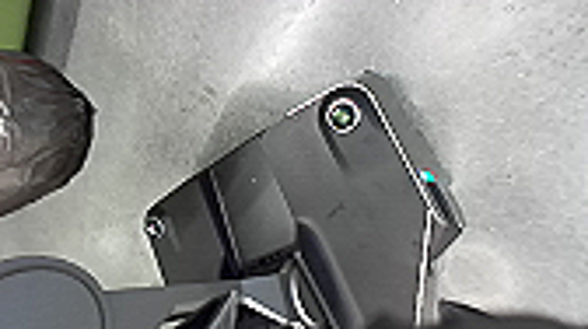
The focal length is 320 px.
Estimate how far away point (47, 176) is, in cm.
49.9
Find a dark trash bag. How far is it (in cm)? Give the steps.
Position in the image: (47, 110)
Edge pixels: (47, 64), (47, 190)
Size in pixels = 190 − 64 = 126 px
Physical size ≈ 20.9 cm
Depth = focal length × physical size ÷ size in pixels = 320 × 20.9 ÷ 126 = 53.1 cm
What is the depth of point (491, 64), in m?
0.659
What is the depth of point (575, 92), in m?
0.608
